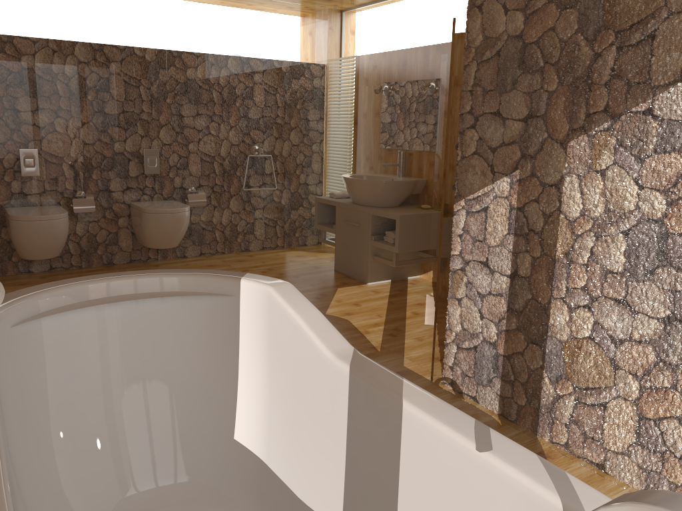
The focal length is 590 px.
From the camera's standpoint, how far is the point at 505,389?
2355 millimetres

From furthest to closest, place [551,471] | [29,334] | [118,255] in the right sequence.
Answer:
[118,255] > [29,334] > [551,471]

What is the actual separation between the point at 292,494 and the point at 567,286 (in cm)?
117

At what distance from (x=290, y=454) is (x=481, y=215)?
49.3 inches

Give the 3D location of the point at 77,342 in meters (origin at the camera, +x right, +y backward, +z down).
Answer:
(-0.75, -1.68, 0.25)

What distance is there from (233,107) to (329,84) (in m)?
0.99

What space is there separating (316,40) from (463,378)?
151 inches

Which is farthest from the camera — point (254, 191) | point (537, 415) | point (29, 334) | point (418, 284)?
point (254, 191)

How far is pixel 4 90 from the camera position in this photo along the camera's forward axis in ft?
13.6

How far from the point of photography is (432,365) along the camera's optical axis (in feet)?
8.91

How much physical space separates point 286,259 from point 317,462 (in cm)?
371

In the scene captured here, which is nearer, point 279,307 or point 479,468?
point 479,468

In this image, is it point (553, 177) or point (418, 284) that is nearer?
point (553, 177)

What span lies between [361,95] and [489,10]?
9.57 feet

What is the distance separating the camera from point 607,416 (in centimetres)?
198

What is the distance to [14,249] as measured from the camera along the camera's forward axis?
4374mm

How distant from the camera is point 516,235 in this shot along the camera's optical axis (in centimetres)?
223

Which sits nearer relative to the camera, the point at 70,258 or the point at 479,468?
the point at 479,468

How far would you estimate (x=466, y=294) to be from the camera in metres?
2.49

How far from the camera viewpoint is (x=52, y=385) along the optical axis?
1.61m

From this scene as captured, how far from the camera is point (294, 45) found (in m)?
5.27

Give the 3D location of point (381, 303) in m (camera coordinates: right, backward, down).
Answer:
(0.27, -3.96, 0.32)

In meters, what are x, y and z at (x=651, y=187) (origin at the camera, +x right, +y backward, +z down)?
(0.94, -1.78, -0.21)
